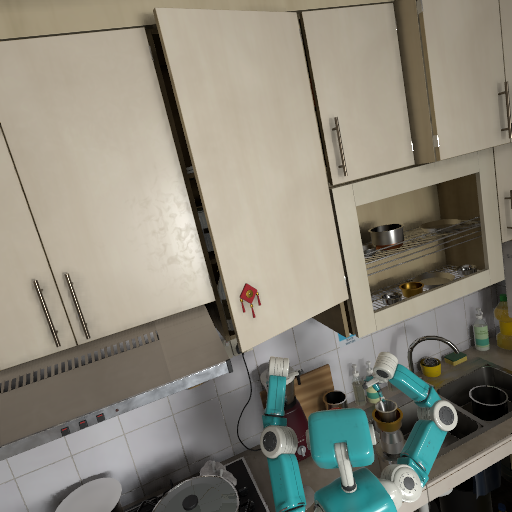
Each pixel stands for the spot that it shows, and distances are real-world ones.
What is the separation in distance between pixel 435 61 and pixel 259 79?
627 millimetres

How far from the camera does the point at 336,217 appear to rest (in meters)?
1.364

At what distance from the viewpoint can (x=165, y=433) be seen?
5.167 ft

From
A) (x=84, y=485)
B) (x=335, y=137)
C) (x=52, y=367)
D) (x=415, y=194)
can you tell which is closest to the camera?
(x=52, y=367)

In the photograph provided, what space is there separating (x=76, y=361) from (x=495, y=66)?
68.35 inches

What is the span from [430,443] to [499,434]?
68.2cm

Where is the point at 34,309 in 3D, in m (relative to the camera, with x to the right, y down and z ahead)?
(-0.631, 0.152, 1.076)

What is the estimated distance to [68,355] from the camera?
1095mm

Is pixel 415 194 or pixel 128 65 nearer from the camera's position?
pixel 128 65

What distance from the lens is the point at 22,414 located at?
95.5 cm

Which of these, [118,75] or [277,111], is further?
[277,111]

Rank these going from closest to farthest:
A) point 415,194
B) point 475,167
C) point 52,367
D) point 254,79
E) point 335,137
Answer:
point 52,367 → point 254,79 → point 335,137 → point 475,167 → point 415,194

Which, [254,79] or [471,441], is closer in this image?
[254,79]

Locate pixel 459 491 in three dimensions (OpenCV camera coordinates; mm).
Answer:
(977, 1131, 1814)

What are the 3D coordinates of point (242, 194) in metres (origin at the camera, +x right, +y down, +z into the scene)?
(-0.041, -0.188, 1.153)

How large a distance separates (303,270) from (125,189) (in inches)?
24.76

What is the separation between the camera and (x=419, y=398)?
1.082 metres

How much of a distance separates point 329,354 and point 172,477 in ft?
2.859

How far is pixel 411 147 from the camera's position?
56.52 inches

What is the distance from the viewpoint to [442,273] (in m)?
1.788

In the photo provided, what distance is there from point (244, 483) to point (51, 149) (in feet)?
4.571

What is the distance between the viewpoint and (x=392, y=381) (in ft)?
3.599

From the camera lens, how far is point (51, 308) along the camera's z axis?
1.090m
